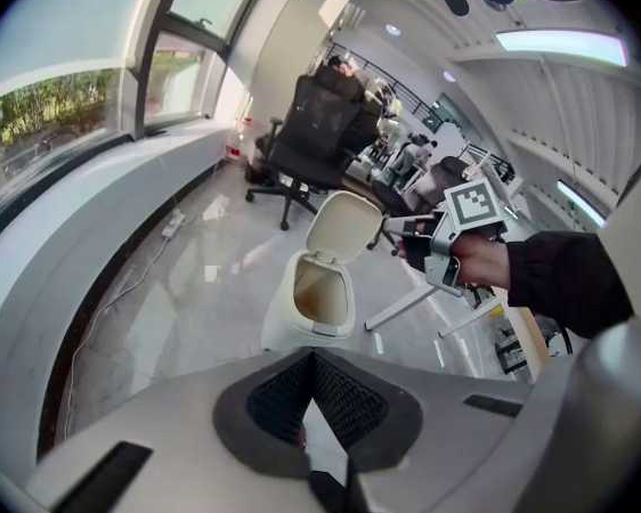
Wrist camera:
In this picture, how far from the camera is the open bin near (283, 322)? 0.41 m
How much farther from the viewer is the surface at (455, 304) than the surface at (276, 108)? 0.73 m
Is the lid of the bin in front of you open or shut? The bin's lid is open.
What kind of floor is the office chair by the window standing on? A shiny, light grey floor
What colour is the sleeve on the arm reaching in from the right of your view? Black
